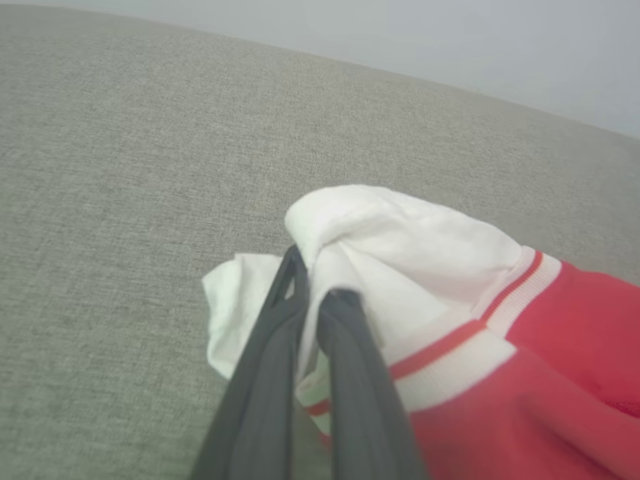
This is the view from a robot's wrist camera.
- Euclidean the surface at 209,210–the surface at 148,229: 1.2 inches
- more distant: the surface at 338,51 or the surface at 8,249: the surface at 338,51
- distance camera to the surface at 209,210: 6.8 inches
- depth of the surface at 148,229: 6.2 inches
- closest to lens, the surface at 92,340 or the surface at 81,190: the surface at 92,340
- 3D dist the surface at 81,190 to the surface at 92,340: 3.2 inches
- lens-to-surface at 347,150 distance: 9.0 inches
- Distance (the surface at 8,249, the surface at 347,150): 7.3 inches
